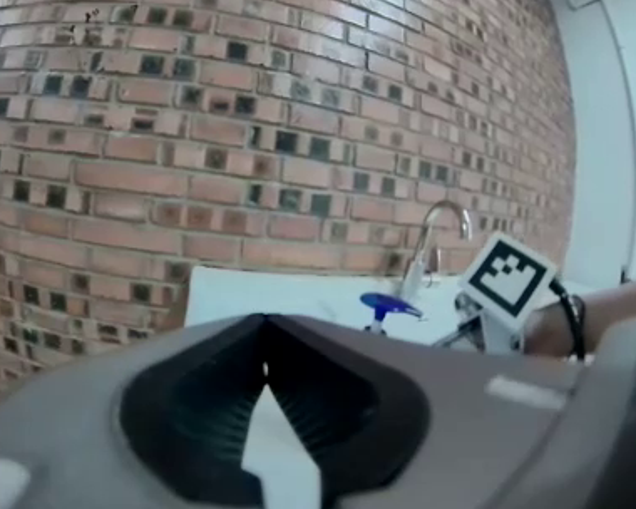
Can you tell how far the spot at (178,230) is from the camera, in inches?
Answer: approximately 17.6 inches
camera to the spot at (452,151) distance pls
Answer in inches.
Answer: approximately 26.5 inches
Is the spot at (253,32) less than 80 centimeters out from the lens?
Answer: yes
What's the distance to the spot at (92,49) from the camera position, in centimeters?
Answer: approximately 25.7 centimeters
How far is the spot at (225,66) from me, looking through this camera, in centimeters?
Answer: approximately 38.3 centimeters
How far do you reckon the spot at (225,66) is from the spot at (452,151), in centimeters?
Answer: approximately 64.7 centimeters
